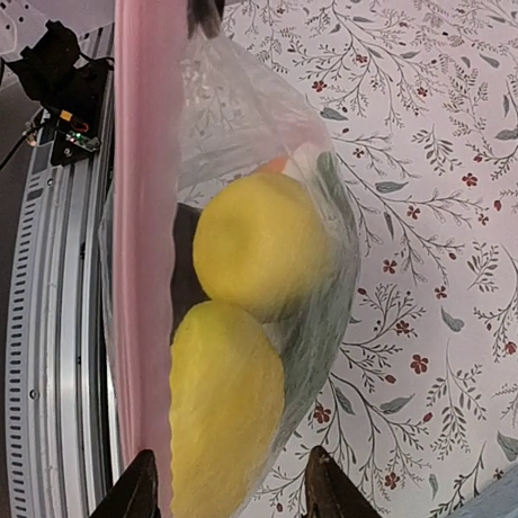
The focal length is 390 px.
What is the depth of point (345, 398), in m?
0.307
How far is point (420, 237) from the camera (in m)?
0.334
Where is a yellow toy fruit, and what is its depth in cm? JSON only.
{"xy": [260, 239], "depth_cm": 16.5}
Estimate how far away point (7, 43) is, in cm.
33.3
